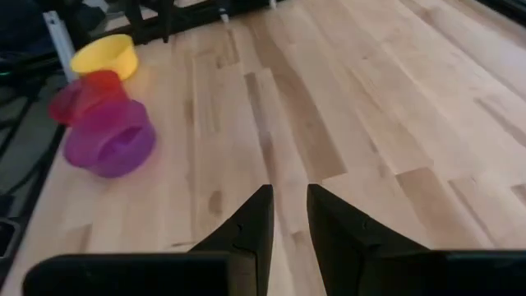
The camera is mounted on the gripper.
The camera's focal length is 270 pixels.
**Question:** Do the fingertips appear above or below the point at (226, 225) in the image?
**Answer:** Above.

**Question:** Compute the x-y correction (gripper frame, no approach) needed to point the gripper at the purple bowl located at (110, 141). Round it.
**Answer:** 26 cm left and 8 cm down.

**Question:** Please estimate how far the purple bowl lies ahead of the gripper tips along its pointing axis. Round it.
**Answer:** About 29 cm.

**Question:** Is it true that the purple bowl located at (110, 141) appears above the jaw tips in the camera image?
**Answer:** Yes.

